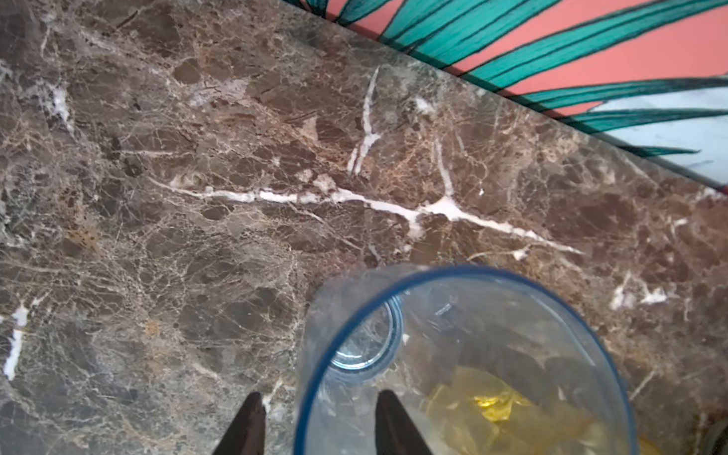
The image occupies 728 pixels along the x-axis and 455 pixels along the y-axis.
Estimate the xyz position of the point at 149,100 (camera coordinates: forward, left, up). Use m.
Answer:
(0.194, 0.136, 0.075)

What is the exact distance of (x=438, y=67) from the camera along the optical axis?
0.263 m

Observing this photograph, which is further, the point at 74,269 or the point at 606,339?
the point at 606,339

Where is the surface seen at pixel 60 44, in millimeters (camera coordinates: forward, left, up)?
(183, 191, 108)

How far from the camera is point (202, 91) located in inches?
7.98

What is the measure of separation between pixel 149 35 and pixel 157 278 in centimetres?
14.6

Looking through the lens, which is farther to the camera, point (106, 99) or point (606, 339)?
point (606, 339)

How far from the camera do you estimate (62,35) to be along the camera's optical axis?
18.3cm

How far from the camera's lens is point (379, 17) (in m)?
0.229

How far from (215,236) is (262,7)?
14.7 centimetres

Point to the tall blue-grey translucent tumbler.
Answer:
(495,322)

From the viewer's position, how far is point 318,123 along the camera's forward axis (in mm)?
220

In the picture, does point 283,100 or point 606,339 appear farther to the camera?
point 606,339

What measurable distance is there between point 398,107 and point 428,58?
0.053 metres

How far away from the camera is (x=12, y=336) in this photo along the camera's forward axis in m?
0.170

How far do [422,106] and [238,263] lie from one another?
158 millimetres

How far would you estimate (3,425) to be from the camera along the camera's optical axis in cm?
16.7

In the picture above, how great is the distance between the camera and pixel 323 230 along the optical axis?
0.711 ft
